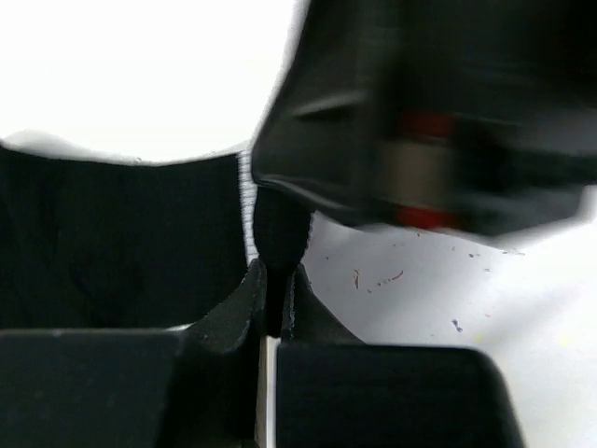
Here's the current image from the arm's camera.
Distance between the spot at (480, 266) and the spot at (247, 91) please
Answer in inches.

5.4 in.

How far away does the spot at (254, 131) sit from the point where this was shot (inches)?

6.6 in.

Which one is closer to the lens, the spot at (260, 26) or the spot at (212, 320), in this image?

The spot at (212, 320).

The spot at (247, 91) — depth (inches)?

6.6 in.

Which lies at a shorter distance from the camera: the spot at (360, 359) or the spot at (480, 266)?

The spot at (360, 359).

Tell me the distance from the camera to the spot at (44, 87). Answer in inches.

6.5 in.

